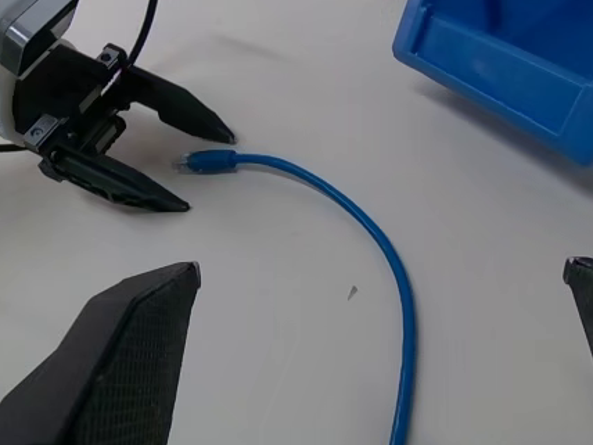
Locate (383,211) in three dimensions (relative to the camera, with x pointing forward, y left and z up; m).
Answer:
(0.250, -0.040, 0.005)

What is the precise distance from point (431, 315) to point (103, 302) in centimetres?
15.6

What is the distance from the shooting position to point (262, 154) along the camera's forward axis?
0.996 ft

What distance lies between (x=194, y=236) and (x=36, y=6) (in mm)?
126

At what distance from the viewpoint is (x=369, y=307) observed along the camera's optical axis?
222 millimetres

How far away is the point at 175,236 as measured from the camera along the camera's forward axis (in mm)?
287

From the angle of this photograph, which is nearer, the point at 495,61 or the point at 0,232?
the point at 495,61

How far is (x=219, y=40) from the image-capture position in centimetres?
39.3

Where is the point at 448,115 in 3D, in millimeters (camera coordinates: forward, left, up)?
(274, -77, 54)

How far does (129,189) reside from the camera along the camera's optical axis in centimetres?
29.4

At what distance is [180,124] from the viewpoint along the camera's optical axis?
0.327 meters

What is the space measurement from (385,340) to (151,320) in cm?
14.5

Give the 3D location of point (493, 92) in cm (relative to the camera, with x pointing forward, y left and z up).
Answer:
(22.1, -8.1, 5.4)

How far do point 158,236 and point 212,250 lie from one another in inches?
1.48

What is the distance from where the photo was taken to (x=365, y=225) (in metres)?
0.246

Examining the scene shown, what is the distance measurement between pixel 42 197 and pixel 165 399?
30.2cm

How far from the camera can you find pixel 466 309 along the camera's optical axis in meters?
0.207

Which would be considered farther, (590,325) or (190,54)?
(190,54)

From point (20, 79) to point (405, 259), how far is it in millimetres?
214

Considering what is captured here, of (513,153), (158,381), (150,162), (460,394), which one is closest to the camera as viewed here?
(158,381)

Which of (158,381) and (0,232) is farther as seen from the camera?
(0,232)

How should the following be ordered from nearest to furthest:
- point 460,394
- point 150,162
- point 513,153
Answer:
point 460,394, point 513,153, point 150,162

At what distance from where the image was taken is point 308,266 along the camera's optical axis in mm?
245
